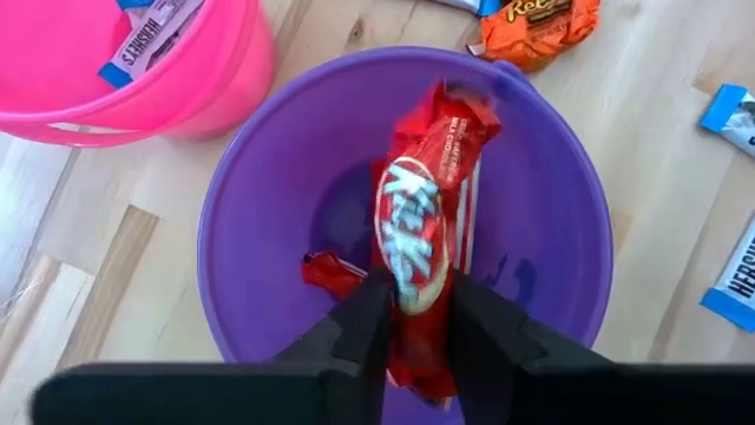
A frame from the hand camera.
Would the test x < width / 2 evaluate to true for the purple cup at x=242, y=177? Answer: Yes.
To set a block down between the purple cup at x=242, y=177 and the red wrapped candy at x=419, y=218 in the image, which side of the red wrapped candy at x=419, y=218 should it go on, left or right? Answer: Left.
